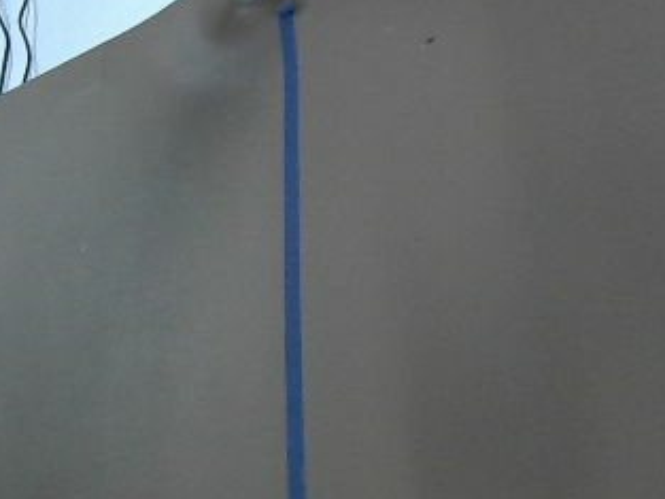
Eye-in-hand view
Which is further off, the point at (330,495) or the point at (66,383)?
(a) the point at (330,495)
(b) the point at (66,383)
Answer: b
Estimate depth: the point at (35,374).
(a) 0.31 metres
(b) 1.10 metres
(c) 0.58 metres
(d) 0.16 metres
Answer: c
The point at (561,427) closer than the point at (487,162)?
(a) Yes
(b) No
Answer: a
Need depth of the point at (374,262) from the camera.
(a) 0.70 metres
(b) 0.47 metres
Answer: b
Say how far the point at (374,262) is from the point at (66,383).
(a) 0.14 metres
(b) 0.09 metres
(c) 0.21 metres
Answer: c
Is the separation between the point at (277,158) and the camera under 1 metre?
(a) Yes
(b) No
Answer: a
